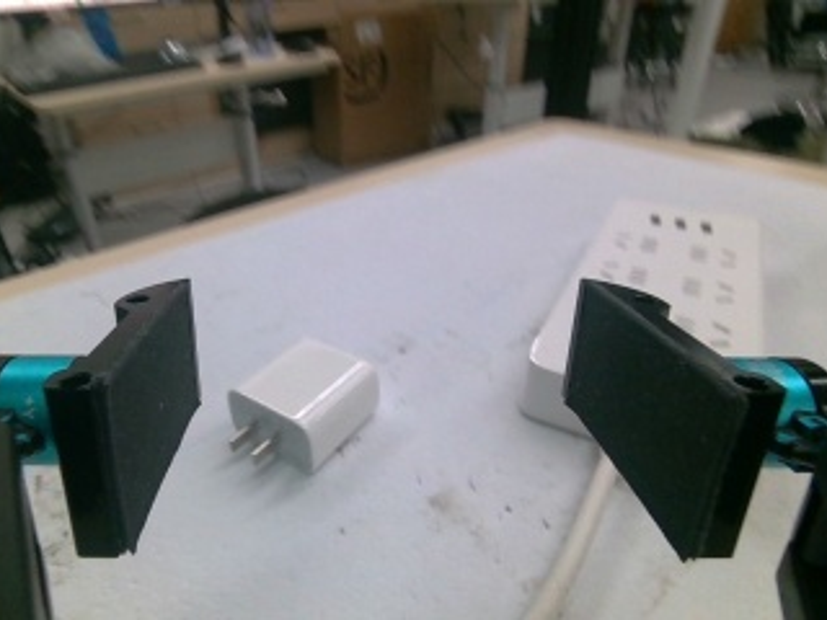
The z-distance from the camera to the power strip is 0.314m.
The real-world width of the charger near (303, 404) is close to 0.060m.
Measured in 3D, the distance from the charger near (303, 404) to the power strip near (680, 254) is 0.235m.
